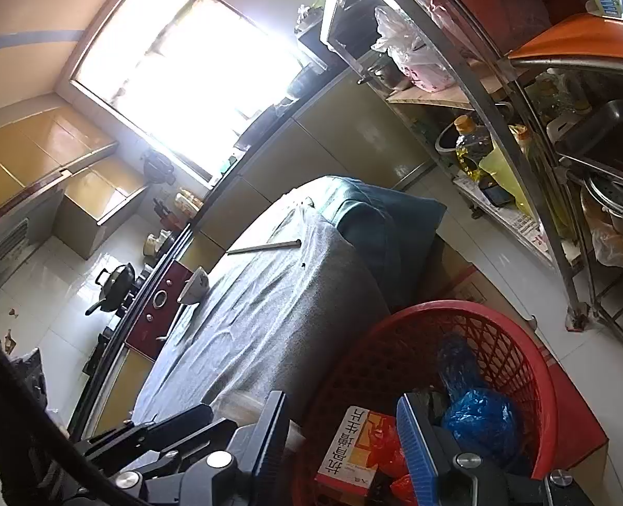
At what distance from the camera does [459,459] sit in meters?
0.062

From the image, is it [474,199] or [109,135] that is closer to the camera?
[474,199]

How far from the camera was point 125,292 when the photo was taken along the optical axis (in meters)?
1.431

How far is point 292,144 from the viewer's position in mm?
1621

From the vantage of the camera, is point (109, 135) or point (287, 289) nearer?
point (287, 289)

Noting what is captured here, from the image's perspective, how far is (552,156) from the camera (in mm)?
365

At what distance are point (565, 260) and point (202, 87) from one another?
7.676 ft

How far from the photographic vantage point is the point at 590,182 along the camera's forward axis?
29.9 cm

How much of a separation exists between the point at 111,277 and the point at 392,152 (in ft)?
5.284

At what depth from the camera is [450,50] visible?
0.343 meters

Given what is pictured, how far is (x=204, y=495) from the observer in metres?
0.054

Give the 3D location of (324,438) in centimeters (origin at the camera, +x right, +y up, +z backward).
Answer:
(1.0, -17.4, -26.5)

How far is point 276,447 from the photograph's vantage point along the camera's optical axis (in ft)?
0.285

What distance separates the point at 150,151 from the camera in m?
2.117

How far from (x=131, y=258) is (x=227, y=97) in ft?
4.302

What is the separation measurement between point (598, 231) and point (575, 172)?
0.107 m

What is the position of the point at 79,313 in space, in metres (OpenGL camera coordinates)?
(-1.327, -0.263, -1.439)

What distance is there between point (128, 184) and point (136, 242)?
44.6 cm

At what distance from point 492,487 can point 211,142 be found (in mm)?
2482

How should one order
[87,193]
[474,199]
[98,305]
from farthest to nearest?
[87,193] > [98,305] > [474,199]

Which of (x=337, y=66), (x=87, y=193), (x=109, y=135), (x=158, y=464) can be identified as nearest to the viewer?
(x=158, y=464)

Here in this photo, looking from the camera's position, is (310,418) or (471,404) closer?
(471,404)

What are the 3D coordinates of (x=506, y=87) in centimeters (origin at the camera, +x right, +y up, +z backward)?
(25.2, 24.3, -33.6)
